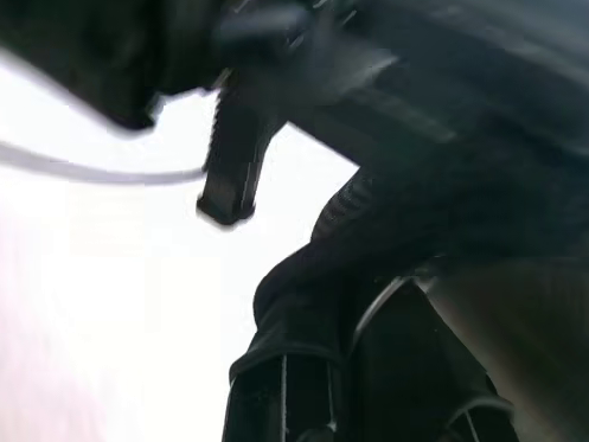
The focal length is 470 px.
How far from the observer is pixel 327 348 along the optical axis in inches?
2.38

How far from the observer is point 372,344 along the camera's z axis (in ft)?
0.21

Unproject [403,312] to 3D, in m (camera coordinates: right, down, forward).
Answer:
(0.015, 0.013, 0.065)

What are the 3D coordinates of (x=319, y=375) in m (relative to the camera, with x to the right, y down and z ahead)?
(0.003, 0.019, 0.058)

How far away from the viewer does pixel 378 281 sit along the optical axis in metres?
0.07

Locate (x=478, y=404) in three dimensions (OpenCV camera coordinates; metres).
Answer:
(0.023, 0.023, 0.058)

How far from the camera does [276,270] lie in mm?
82

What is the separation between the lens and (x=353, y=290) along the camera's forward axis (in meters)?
0.07

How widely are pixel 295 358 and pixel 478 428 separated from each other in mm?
24

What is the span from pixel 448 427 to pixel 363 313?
0.02 meters

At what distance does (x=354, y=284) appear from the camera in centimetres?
7.2

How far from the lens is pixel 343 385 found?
0.06 m

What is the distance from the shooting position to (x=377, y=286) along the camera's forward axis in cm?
7.0

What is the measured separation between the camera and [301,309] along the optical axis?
0.07m
